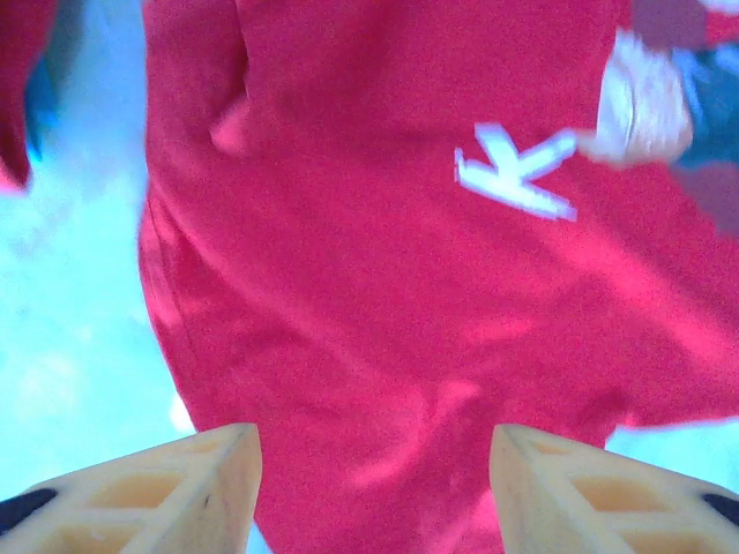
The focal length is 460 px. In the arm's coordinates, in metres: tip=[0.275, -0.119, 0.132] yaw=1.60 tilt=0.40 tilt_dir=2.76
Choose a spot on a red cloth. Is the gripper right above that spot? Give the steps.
Red cloth: at (348, 302)
Where the gripper would land: (334, 305)
Error right in the image ≈ 0.007 m
Error up in the image ≈ 0.001 m
Image right, in the arm's axes = (cos(yaw), sin(yaw)) = (cos(1.60), sin(1.60)) = (-0.029, 1.000)
Image up, in the arm's axes = (-sin(yaw), cos(yaw)) = (-1.000, -0.029)
Move = error right × image right + error up × image up = 0.007 × (-0.029, 1.000) + 0.001 × (-1.000, -0.029) = (-0.001, 0.007) m
Goal = tip + move = (0.275, -0.119) + (-0.001, 0.007) = (0.274, -0.112) m
Length of the move = √((-0.001)² + 0.007²) = 0.007 m
Lined up (within 0.02 m)? 0.007 < 0.02, so yes
